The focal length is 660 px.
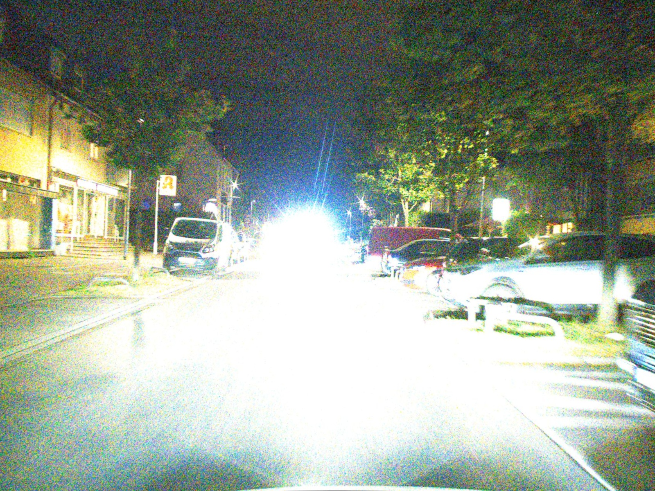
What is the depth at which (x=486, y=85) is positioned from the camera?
17810 mm

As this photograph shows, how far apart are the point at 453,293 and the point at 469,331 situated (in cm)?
300

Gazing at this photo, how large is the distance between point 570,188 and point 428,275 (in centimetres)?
2652

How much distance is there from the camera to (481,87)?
17764mm

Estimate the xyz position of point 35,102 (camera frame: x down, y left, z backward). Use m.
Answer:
(-5.74, 12.23, -27.80)

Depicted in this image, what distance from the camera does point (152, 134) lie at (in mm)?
17854

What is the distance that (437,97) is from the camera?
65.5 ft

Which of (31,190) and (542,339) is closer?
(542,339)

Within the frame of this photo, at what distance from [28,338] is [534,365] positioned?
6704mm

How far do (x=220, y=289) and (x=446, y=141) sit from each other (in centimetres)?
832

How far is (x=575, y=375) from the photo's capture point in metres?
7.29

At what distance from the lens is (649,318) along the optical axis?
16.6 ft

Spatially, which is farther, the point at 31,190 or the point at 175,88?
the point at 31,190

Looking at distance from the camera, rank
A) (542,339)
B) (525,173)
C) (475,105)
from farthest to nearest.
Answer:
(525,173)
(475,105)
(542,339)

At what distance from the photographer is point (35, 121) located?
91.5ft

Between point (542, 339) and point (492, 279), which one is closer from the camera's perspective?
point (542, 339)

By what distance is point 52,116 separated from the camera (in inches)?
1160

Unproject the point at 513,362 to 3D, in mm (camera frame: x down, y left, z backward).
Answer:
(1329, -2222, -7880)

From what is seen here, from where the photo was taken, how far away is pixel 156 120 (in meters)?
17.2

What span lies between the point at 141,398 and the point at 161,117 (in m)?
11.7

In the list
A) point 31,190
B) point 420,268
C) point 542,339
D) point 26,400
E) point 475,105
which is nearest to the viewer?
point 26,400

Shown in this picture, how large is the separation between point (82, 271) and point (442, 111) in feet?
40.7

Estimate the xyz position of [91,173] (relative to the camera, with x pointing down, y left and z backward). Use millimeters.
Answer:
(-3641, 12435, -34992)
